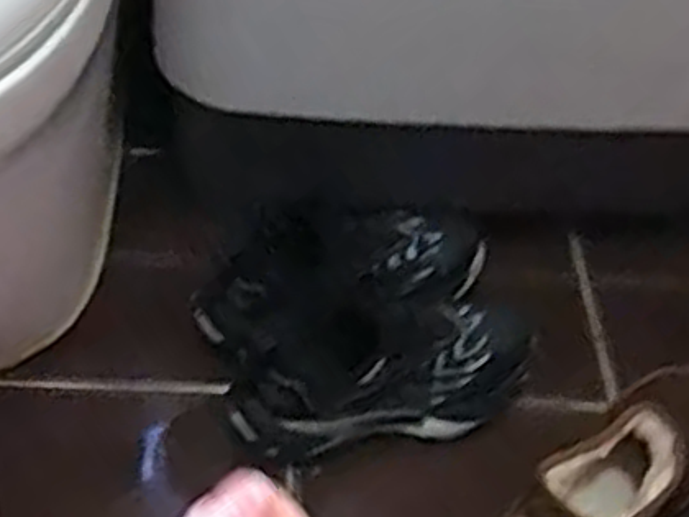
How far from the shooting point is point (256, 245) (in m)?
0.98

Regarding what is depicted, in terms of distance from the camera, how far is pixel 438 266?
0.99 meters

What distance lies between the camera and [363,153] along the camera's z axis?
0.99 meters

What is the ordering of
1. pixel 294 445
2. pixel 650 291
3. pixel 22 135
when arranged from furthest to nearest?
pixel 650 291
pixel 294 445
pixel 22 135

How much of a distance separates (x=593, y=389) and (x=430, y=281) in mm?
185

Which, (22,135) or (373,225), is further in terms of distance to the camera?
(373,225)

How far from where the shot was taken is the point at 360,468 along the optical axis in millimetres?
985

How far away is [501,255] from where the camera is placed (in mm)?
1025

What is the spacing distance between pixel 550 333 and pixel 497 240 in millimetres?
104

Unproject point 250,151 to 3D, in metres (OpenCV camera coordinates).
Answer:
(-0.088, -0.099, 0.977)

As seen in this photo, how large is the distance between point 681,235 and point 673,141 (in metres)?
0.11

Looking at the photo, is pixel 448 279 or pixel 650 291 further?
pixel 650 291

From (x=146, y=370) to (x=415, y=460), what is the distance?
26.4 cm

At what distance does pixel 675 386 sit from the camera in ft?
3.22

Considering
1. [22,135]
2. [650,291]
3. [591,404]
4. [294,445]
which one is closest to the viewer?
[22,135]

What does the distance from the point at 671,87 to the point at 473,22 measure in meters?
0.19

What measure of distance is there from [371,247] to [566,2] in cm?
27.2

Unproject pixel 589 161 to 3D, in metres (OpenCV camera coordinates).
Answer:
(0.228, -0.091, 1.013)

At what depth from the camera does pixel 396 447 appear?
0.99 m

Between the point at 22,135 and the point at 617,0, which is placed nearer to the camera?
the point at 22,135

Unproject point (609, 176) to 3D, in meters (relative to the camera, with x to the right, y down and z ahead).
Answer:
(0.248, -0.078, 1.024)

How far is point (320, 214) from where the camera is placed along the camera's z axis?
976mm

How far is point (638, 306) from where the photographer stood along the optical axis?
1.13 m
